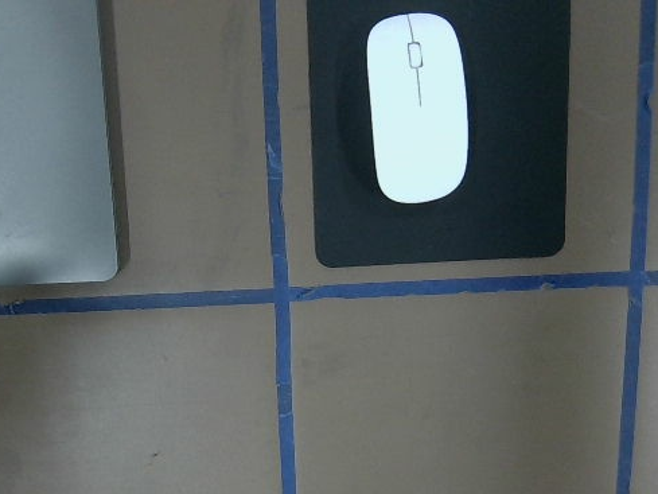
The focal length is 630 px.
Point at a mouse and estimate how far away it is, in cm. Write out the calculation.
Location: (417, 109)
Endpoints: (370, 112), (465, 104)
Apparent size = sqrt((465 - 370)^2 + (112 - 104)^2) = 95 px
Physical size ≈ 5.8 cm
Depth = focal length * physical size / apparent size = 630 * 5.8 / 95 = 38.5 cm
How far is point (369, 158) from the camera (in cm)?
40.5
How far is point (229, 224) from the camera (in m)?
0.41
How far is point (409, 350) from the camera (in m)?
0.43
